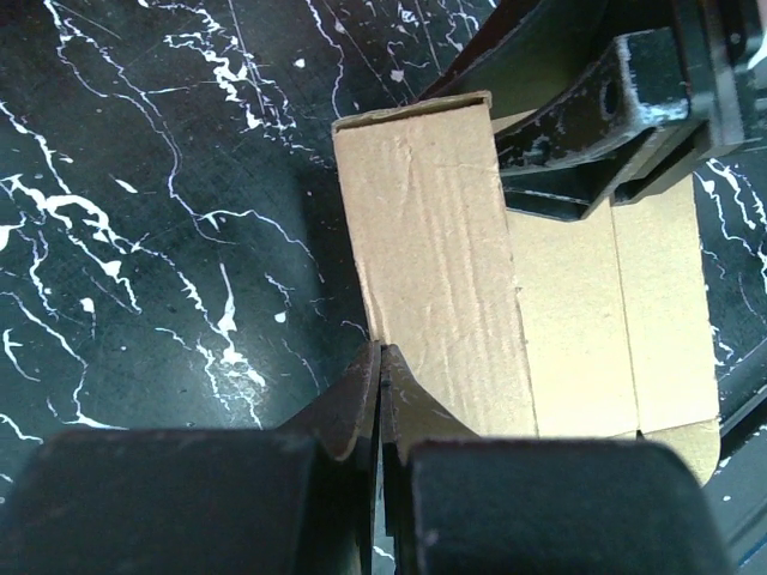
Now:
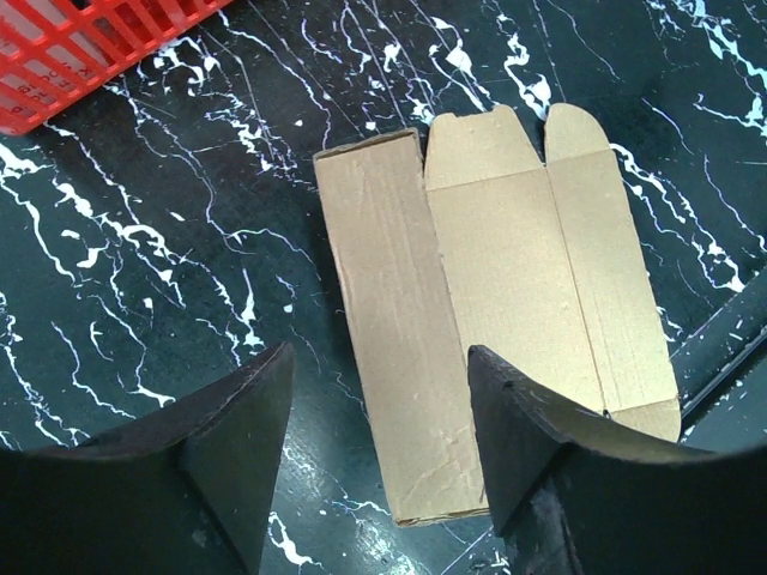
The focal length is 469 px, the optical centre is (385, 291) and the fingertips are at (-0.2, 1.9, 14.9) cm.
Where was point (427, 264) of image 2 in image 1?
[496, 299]
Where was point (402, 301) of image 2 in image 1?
[457, 348]
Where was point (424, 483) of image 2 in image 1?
out of view
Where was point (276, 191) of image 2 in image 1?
[267, 158]
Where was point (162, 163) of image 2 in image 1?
[101, 106]
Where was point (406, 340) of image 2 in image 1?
[459, 400]
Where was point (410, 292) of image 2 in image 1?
[469, 337]
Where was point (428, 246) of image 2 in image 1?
[500, 274]
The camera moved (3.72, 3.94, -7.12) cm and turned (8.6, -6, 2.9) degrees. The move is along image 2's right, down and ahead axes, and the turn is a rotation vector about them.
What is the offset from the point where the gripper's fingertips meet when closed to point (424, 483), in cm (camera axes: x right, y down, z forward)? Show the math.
Match in image 1: out of view, so can't triangulate
Depth ≈ 21.1 cm
Right of the camera = (x − centre x) × depth / focal length = (424 − 385) × 21.1 / 469 = 1.8 cm
Down from the camera = (y − centre y) × depth / focal length = (483 − 291) × 21.1 / 469 = 8.6 cm
From the fingertips = (right, down, depth) − fingertips = (1.8, 8.6, 21.1) − (-0.2, 1.9, 14.9) = (2.0, 6.7, 6.2) cm
Between the fingers? no
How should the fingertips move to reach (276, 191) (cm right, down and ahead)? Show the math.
Match in image 1: (267, 158)
Lens distortion: small
With the camera's turn undone = (267, 158) rotated by (-8.6, 6, -2.9) degrees = (316, 238)
Parallax in y = 238 − 191 = 47 px
Pixels from centre = 238 − 291 = -53 px
Depth = (focal length × move down − pixels from centre × move ahead) / parallax = (469 × 3.94 − (-53) × (-7.12)) / 47 = (1847.86 − 377.36) / 47 = 1470.5 / 47 = 31.3 cm
Right of the camera = (x − centre x) × depth / focal length = (276 − 385) × 31.3 / 469 = -7.3 cm
Down from the camera = (y − centre y) × depth / focal length = (191 − 291) × 31.3 / 469 = -6.7 cm
From the fingertips = (right, down, depth) − fingertips = (-7.3, -6.7, 31.3) − (-0.2, 1.9, 14.9) = (-7.1, -8.6, 16.4) cm
Between the fingers? no
